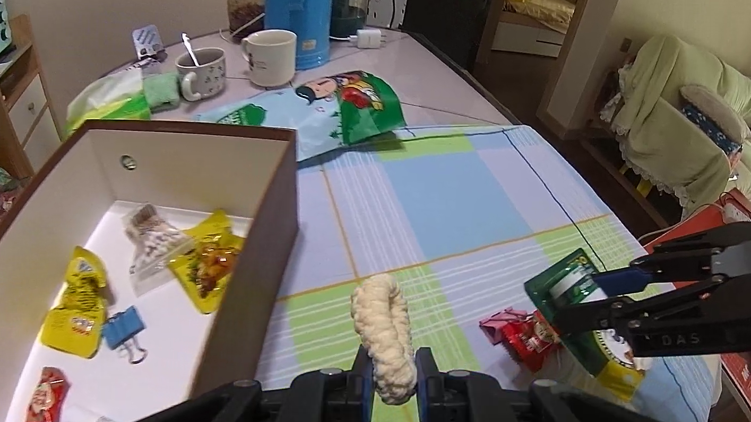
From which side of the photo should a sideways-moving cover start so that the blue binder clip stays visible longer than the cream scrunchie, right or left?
right
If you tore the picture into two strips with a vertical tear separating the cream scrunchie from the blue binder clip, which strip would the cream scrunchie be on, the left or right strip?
right
